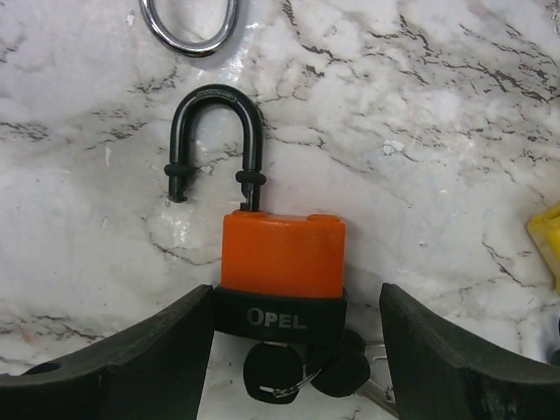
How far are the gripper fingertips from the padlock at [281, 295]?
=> Measured at the fingertips, my distance to the padlock at [281, 295] is 1.9 centimetres.
